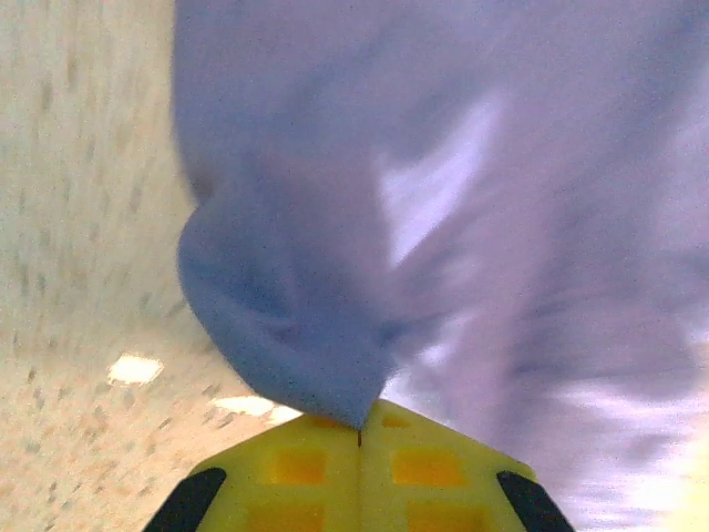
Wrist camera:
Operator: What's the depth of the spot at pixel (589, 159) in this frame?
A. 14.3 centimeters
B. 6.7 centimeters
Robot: A
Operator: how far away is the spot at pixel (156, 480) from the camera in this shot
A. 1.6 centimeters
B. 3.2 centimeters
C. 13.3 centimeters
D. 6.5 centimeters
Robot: C
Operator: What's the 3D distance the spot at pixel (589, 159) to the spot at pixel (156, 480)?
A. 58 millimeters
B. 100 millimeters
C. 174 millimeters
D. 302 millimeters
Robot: C
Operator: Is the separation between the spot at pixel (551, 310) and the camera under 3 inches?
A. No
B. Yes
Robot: A
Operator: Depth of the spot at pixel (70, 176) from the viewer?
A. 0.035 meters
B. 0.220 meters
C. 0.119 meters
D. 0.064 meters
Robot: C
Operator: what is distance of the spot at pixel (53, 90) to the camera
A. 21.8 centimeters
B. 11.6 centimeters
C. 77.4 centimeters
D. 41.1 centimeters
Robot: B
